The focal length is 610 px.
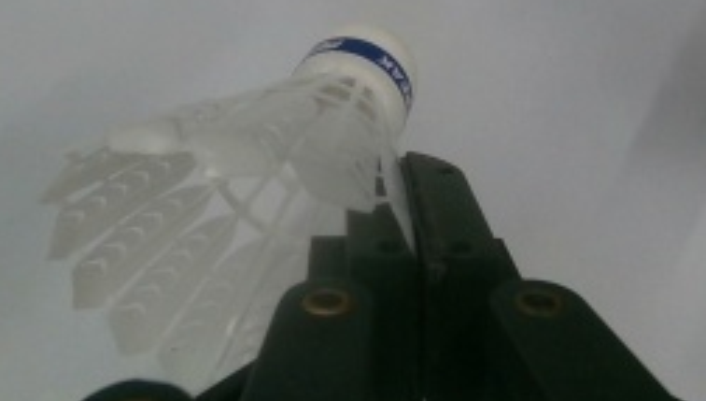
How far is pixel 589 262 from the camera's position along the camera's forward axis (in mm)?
266

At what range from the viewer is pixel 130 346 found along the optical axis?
0.625 ft

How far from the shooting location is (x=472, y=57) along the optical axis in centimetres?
27.5

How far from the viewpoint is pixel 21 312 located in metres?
0.187

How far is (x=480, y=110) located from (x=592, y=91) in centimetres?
6.7

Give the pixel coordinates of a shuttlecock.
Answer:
(278, 161)

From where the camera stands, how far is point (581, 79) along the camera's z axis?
29.4 cm

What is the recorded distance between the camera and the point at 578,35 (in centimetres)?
30.2

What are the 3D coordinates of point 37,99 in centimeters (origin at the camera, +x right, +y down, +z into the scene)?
(-10.9, -3.5, 20.5)

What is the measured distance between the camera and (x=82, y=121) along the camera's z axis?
20.9 cm

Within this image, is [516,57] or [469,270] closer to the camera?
[469,270]

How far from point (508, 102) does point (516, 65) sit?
2.1 cm

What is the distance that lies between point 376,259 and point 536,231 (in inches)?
7.63

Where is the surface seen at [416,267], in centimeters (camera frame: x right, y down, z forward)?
(0.8, 0.9, 8.3)

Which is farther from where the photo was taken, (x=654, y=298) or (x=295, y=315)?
(x=654, y=298)

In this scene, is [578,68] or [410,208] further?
[578,68]

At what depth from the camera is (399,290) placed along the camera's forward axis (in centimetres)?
8.2

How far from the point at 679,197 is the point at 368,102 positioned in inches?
9.36
